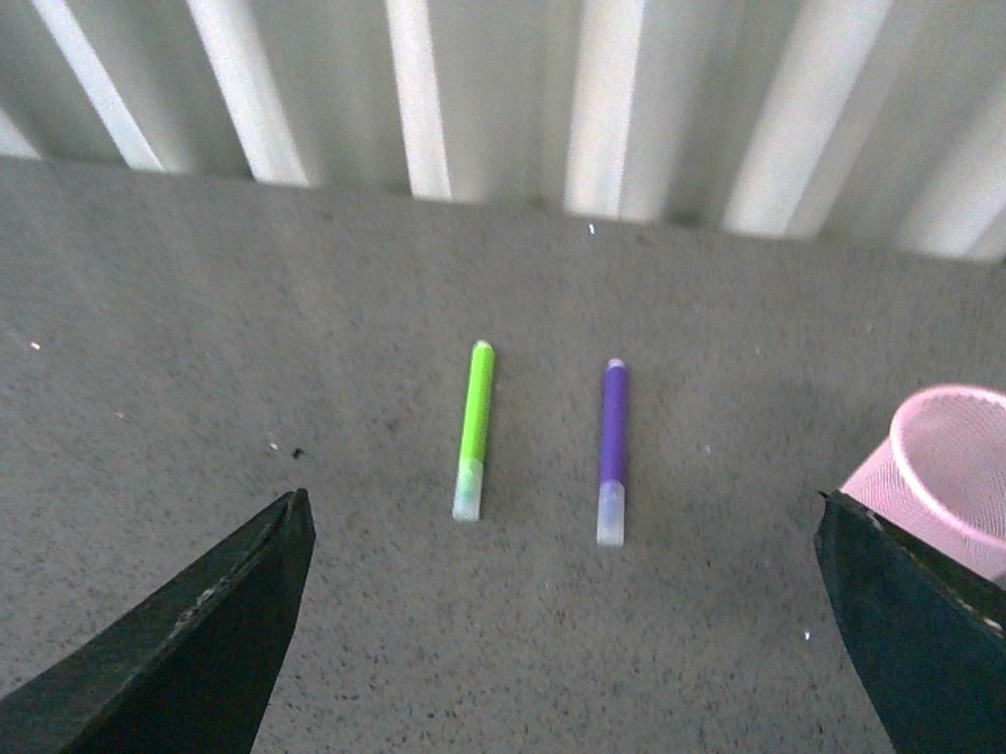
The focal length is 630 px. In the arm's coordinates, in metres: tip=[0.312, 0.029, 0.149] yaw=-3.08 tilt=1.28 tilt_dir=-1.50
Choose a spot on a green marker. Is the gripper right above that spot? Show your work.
Green marker: at (480, 380)
Where the gripper would land: below the image
Error right in the image ≈ -0.027 m
Error up in the image ≈ 0.244 m
Image right, in the arm's axes = (cos(yaw), sin(yaw)) = (cos(-3.08), sin(-3.08)) = (-0.998, -0.062)
Image up, in the arm's axes = (-sin(yaw), cos(yaw)) = (0.062, -0.998)
Move = error right × image right + error up × image up = -0.027 × (-0.998, -0.062) + 0.244 × (0.062, -0.998) = (0.042, -0.242) m
Target = tip + move = (0.312, 0.029) + (0.042, -0.242) = (0.354, -0.213) m
Distance to move = √(0.042² + (-0.242)²) = 0.246 m
Lined up (within 0.02 m)? 0.246 ≥ 0.02, so no
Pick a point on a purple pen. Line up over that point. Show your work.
Purple pen: at (616, 376)
Where the gripper would land: below the image
Error right in the image ≈ 0.067 m
Error up in the image ≈ 0.249 m
Image right, in the arm's axes = (cos(yaw), sin(yaw)) = (cos(-3.08), sin(-3.08)) = (-0.998, -0.062)
Image up, in the arm's axes = (-sin(yaw), cos(yaw)) = (0.062, -0.998)
Move = error right × image right + error up × image up = 0.067 × (-0.998, -0.062) + 0.249 × (0.062, -0.998) = (-0.051, -0.253) m
Target = tip + move = (0.312, 0.029) + (-0.051, -0.253) = (0.261, -0.224) m
Distance to move = √((-0.051)² + (-0.253)²) = 0.258 m
Lined up already (within 0.02 m)? 0.258 ≥ 0.02, so no
